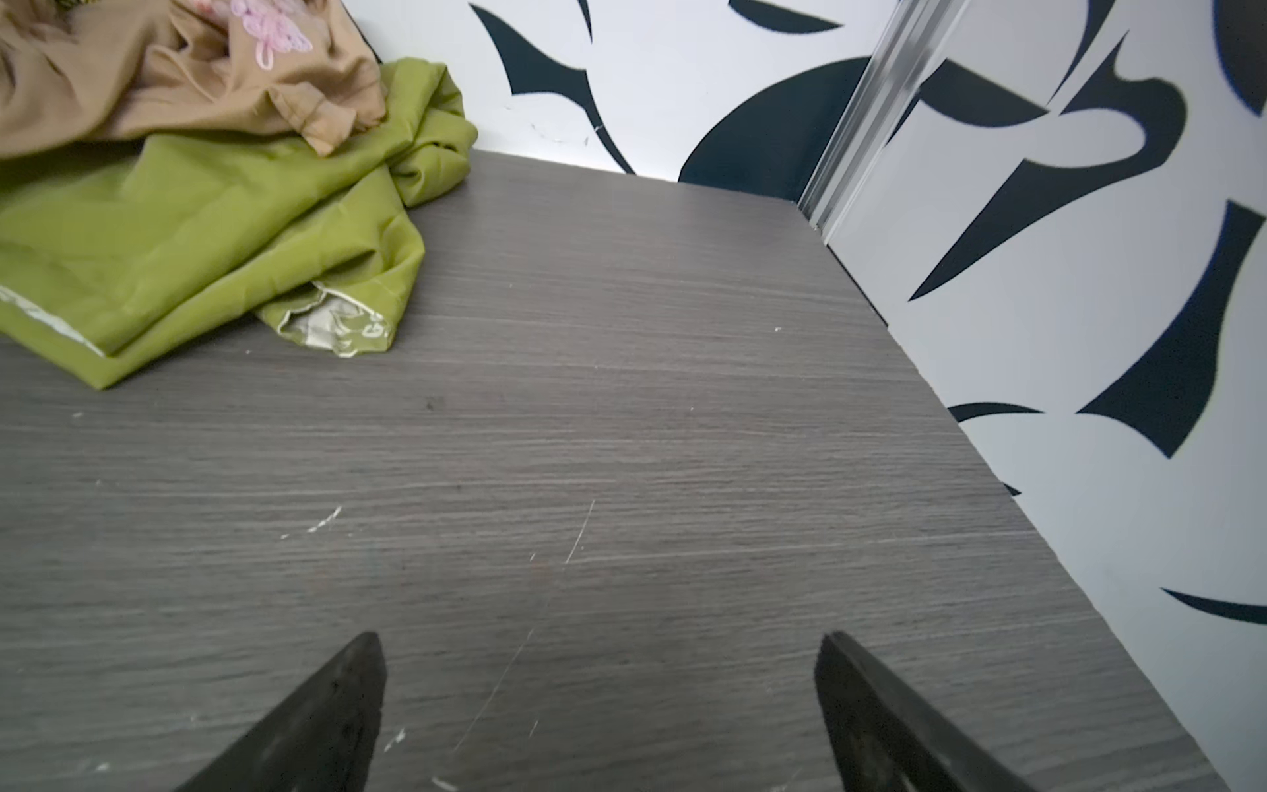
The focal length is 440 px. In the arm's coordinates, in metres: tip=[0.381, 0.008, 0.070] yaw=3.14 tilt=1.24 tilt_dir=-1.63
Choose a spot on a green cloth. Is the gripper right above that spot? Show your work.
Green cloth: at (213, 226)
Where the gripper would land: (571, 715)
Error right in the picture ≈ -0.157 m
Error up in the picture ≈ 0.145 m
Picture right, in the arm's axes = (cos(yaw), sin(yaw)) = (cos(3.14), sin(3.14)) = (-1.000, 0.002)
Picture up, in the arm's axes = (-sin(yaw), cos(yaw)) = (-0.002, -1.000)
Move = error right × picture right + error up × picture up = -0.157 × (-1.000, 0.002) + 0.145 × (-0.002, -1.000) = (0.157, -0.145) m
Target = tip + move = (0.381, 0.008) + (0.157, -0.145) = (0.538, -0.137) m
Distance to move = √(0.157² + (-0.145)²) = 0.214 m
Lined up (within 0.02 m)? 0.214 ≥ 0.02, so no
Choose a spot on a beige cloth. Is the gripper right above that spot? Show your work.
Beige cloth: at (116, 70)
Where the gripper would land: (571, 715)
Error right in the picture ≈ -0.210 m
Error up in the picture ≈ 0.198 m
Picture right, in the arm's axes = (cos(yaw), sin(yaw)) = (cos(3.14), sin(3.14)) = (-1.000, 0.002)
Picture up, in the arm's axes = (-sin(yaw), cos(yaw)) = (-0.002, -1.000)
Move = error right × picture right + error up × picture up = -0.210 × (-1.000, 0.002) + 0.198 × (-0.002, -1.000) = (0.210, -0.198) m
Target = tip + move = (0.381, 0.008) + (0.210, -0.198) = (0.591, -0.190) m
Distance to move = √(0.210² + (-0.198)²) = 0.289 m
Lined up (within 0.02 m)? 0.289 ≥ 0.02, so no
